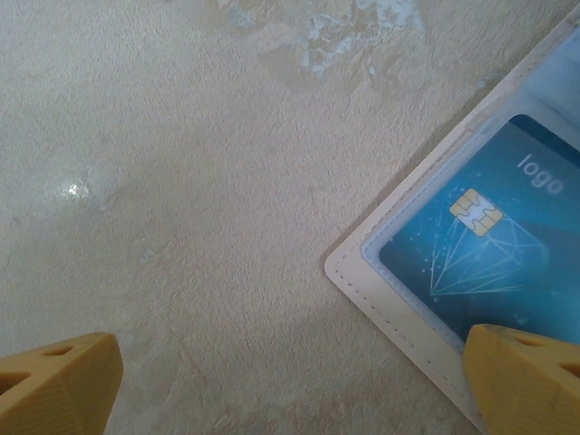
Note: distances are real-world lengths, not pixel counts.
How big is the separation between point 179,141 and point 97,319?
66 millimetres

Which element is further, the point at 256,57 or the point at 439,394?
the point at 256,57

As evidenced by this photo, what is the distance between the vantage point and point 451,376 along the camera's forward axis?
97 mm

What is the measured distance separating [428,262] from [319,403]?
52mm

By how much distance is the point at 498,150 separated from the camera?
10.1 centimetres

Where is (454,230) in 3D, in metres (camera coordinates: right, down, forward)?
(0.048, 0.004, 0.100)

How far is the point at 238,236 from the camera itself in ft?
0.373

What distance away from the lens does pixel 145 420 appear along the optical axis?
11.0 centimetres

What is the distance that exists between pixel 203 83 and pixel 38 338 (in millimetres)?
105

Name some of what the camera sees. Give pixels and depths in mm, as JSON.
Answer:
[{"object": "blue credit card", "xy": [472, 253], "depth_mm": 98}]

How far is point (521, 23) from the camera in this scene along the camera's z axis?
10.9cm

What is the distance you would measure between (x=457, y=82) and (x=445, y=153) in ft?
0.078

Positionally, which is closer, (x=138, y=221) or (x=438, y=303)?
(x=438, y=303)

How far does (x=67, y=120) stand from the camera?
5.18 inches

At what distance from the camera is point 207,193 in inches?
4.63

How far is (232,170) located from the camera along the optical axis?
0.117 meters

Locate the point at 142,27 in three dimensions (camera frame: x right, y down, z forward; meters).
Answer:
(-0.054, -0.071, 0.132)
